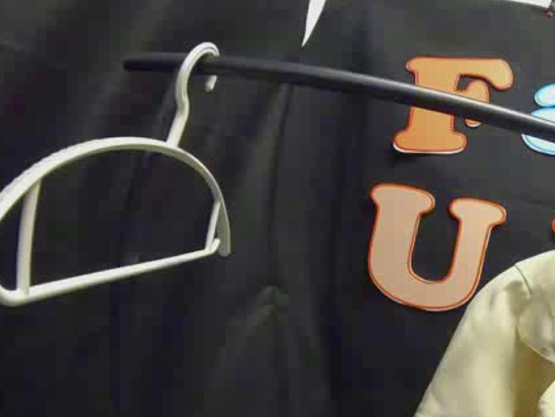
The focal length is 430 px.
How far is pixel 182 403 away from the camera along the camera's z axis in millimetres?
829

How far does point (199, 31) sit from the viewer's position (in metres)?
0.820

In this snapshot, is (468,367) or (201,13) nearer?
(468,367)

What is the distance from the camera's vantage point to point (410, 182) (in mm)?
975

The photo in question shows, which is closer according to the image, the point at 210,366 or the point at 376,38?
the point at 210,366

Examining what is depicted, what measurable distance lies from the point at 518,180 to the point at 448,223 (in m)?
0.201

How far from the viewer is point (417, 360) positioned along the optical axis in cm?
92.6

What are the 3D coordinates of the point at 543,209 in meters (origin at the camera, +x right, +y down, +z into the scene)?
(0.581, -0.008, 0.796)

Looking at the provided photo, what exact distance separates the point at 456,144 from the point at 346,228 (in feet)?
1.211

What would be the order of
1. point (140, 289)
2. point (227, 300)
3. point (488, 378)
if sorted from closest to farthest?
point (488, 378) → point (140, 289) → point (227, 300)

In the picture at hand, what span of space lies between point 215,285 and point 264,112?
1.593 feet

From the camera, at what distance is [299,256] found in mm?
1088

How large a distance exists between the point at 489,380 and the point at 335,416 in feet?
3.007

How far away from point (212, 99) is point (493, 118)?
2.285 feet

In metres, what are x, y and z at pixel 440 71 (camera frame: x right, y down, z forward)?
(0.393, -0.419, 1.010)

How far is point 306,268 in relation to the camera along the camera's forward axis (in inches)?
43.06

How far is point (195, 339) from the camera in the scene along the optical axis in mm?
890

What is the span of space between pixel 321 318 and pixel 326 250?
0.688ft

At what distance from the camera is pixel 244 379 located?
96.7 cm

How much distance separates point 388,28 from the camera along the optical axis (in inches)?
44.55

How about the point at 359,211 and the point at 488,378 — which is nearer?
the point at 488,378

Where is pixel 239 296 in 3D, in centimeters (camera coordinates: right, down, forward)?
(-10.1, 22.6, 99.7)

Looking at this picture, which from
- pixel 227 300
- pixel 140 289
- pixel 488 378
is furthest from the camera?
pixel 227 300
